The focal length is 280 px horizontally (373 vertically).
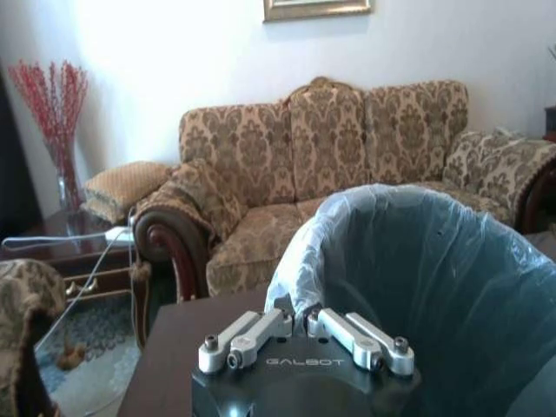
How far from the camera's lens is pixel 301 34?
2042 millimetres

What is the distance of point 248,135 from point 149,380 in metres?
1.33

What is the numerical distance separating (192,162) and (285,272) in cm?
145.2

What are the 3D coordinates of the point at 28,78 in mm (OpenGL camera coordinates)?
(-1555, 605, -1734)

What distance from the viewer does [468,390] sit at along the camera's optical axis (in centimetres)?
27.5

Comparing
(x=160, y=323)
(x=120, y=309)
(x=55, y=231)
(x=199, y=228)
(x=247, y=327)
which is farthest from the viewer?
(x=120, y=309)

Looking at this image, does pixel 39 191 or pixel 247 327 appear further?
pixel 39 191

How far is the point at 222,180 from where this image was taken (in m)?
1.72

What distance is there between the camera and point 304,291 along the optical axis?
21.5 centimetres

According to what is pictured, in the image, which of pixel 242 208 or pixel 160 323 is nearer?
pixel 160 323

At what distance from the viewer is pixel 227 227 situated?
4.891 feet

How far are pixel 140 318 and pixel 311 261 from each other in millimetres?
1546

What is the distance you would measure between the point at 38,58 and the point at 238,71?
4.400ft

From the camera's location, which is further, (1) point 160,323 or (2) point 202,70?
(2) point 202,70

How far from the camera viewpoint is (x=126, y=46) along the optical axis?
1938 mm

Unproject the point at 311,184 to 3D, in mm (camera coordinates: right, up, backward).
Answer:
(205, 127, -1890)

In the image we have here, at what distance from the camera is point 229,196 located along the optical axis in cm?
162.9

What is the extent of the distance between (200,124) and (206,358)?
5.898 ft

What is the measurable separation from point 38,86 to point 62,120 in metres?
0.18

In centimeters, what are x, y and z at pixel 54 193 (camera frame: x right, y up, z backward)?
(-169.7, 9.2, -210.2)

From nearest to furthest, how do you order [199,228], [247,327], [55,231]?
[247,327]
[199,228]
[55,231]

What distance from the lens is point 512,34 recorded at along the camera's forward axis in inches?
86.16

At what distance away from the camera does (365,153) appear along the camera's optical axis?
6.329 feet
